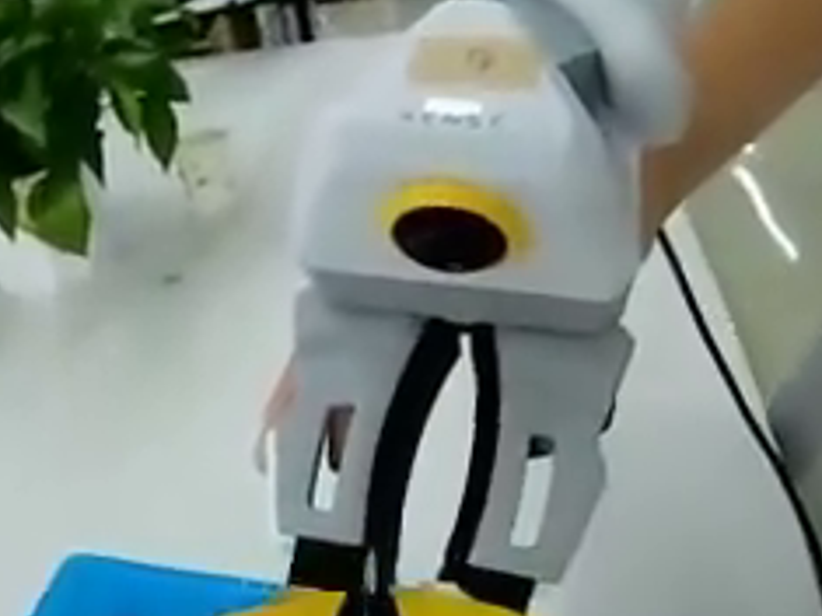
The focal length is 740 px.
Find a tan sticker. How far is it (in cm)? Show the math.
Pixel: (452, 61)
Edges: (414, 63), (540, 63)
Apparent span = 540 − 414 = 126 px
True span ≈ 2.4 cm
Distance = focal length × true span ÷ apparent span = 740 × 2.4 ÷ 126 = 14.1 cm
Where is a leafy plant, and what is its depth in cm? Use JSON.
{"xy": [15, 64], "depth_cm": 52.4}
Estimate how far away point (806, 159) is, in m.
2.635
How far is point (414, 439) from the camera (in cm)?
18.3
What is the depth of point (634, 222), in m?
0.149
